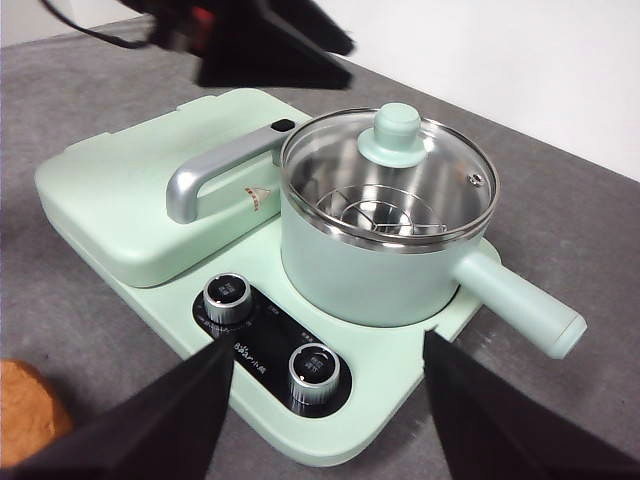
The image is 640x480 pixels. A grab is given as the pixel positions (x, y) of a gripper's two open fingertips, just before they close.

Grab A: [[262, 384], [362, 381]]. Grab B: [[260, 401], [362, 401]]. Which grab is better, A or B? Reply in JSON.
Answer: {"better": "A", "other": "slips"}

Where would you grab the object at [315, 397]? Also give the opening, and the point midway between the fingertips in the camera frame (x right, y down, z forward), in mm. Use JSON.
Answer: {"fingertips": [[270, 372], [354, 383]], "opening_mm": 55, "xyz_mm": [-10, 91, 295]}

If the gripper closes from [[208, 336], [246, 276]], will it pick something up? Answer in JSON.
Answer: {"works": false, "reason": "blocked"}

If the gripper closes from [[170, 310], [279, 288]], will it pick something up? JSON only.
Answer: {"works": false, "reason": "blocked"}

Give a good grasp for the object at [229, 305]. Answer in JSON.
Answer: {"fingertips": [[228, 266], [229, 347]]}

